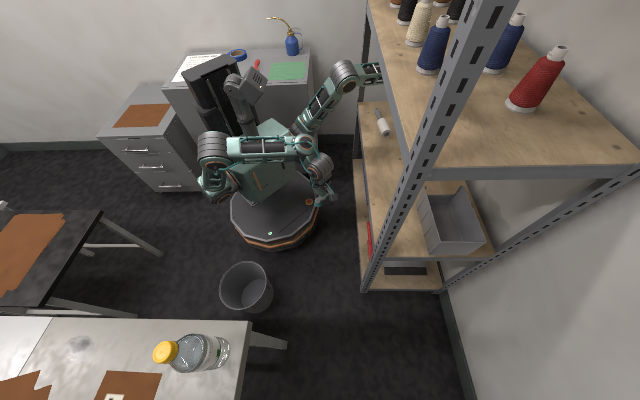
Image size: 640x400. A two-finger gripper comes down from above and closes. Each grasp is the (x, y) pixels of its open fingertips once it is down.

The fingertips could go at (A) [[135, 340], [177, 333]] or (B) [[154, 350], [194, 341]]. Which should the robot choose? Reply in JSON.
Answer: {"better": "B", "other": "slips"}

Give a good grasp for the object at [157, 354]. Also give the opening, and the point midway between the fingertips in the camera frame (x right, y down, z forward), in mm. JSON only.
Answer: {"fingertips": [[167, 371], [178, 335]], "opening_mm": 52, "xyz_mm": [-252, 263, 395]}

